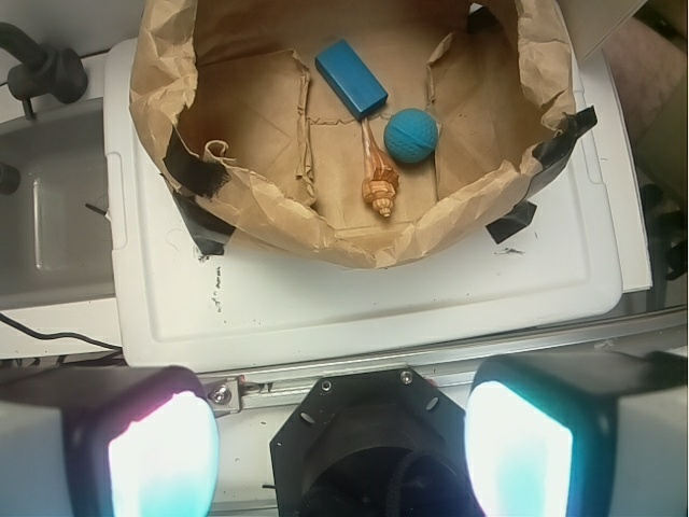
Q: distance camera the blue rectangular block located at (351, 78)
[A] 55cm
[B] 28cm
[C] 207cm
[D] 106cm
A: B
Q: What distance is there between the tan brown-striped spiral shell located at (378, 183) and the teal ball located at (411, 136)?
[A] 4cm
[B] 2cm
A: A
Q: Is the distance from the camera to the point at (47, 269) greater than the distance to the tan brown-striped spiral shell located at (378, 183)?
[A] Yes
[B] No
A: A
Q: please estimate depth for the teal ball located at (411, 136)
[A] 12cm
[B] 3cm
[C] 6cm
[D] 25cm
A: D
